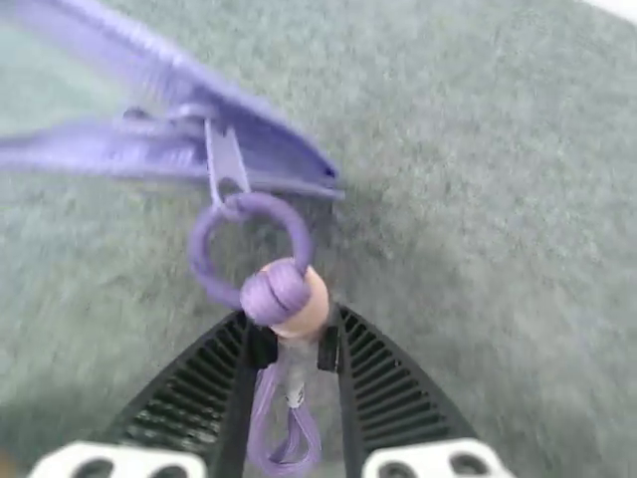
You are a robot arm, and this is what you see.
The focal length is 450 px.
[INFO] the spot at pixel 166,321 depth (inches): 9.6
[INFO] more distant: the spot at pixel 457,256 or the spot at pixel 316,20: spot at pixel 316,20
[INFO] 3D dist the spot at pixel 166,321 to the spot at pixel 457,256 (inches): 6.6
